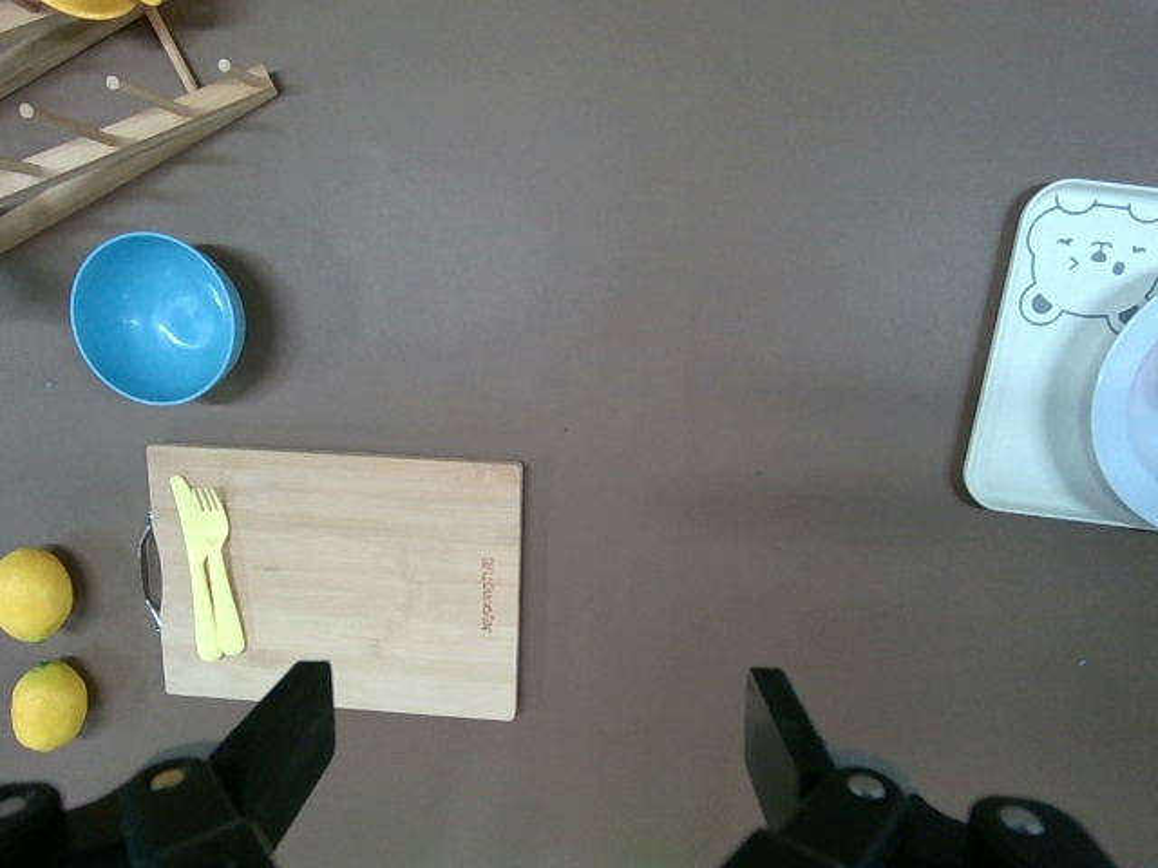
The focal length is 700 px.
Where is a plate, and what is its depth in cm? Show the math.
Pixel: (1124, 415)
Endpoints: (1124, 328), (1124, 501)
Size in pixels = 501 - 328 = 173 px
Actual size ≈ 14.4 cm
Depth = focal length × actual size / size in pixels = 700 × 14.4 / 173 = 58.3 cm
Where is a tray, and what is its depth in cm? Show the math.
Pixel: (1082, 266)
Endpoints: (1060, 517), (1062, 181)
Size in pixels = √((1062 - 1060)² + (517 - 181)²) = 336 px
Actual size ≈ 27.3 cm
Depth = focal length × actual size / size in pixels = 700 × 27.3 / 336 = 56.9 cm
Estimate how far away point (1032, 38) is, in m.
0.530
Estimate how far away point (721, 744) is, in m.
0.644
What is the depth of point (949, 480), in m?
0.592
